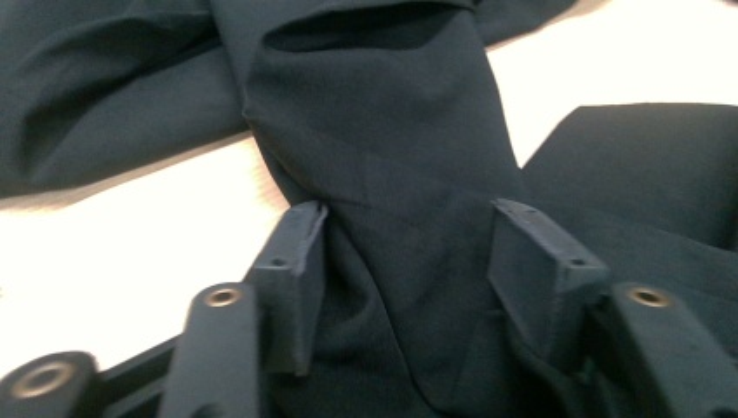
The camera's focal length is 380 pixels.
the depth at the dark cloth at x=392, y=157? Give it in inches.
~4.3 inches.
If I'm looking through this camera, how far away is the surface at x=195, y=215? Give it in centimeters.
~12.1 centimeters.
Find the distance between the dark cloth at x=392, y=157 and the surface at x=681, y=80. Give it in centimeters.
~13.8 centimeters.
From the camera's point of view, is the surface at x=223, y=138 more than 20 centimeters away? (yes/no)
No.
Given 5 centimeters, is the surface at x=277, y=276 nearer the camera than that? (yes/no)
No.
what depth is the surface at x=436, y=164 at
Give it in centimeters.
~10.8 centimeters.
